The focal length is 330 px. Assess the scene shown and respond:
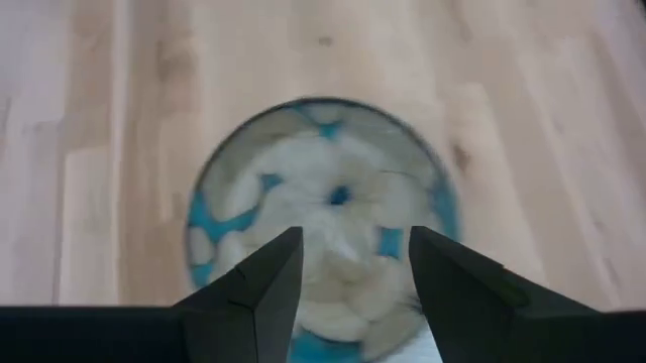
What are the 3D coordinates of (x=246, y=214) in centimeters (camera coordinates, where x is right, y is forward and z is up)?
(-6.7, 27.7, -2.6)

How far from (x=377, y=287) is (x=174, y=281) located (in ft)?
0.538

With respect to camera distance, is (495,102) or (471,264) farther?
(495,102)

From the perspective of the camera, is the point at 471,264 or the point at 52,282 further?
the point at 52,282

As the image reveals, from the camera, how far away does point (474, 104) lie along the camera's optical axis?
30.2 centimetres

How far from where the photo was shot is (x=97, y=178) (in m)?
0.293

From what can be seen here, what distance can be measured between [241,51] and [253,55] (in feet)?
0.045

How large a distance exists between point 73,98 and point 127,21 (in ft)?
0.320

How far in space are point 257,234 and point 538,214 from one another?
9.30 inches

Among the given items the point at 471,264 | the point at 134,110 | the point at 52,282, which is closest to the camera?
the point at 471,264

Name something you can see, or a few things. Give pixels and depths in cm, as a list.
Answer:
- plate (323, 202): 27.1 cm

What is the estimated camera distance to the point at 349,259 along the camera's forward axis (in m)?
0.256

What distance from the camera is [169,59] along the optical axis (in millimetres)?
325

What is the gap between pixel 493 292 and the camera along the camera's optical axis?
0.206 feet

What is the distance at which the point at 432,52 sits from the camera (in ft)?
1.041

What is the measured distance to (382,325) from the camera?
25.0 cm

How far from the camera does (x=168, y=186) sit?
0.947ft

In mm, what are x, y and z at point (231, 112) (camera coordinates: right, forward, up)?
(-88, 307, 67)
